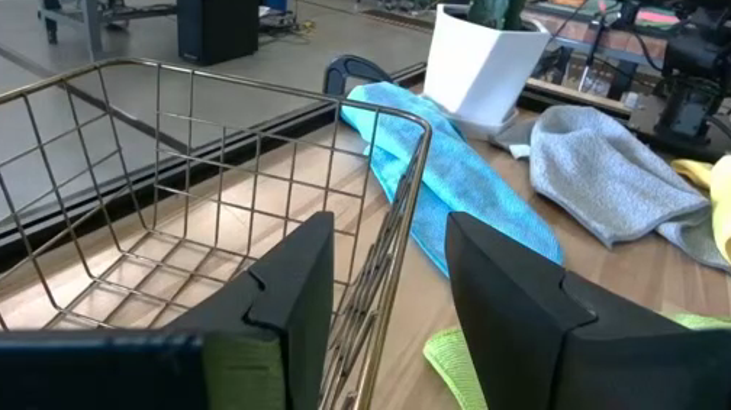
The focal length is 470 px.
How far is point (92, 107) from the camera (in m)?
2.49
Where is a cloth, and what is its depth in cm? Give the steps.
Location: (601, 173)
Endpoints: (531, 121), (718, 267)
Apparent span = sqrt((718 - 531)^2 + (267 - 121)^2) = 237 px
Actual span: about 22.0 cm
Depth = focal length * actual span / apparent span = 470 * 22.0 / 237 = 43.6 cm
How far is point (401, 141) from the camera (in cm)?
45.6
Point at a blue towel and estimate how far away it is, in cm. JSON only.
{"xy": [464, 187], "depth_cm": 43.0}
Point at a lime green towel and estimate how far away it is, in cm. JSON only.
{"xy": [445, 351], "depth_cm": 27.1}
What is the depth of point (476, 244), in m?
0.09
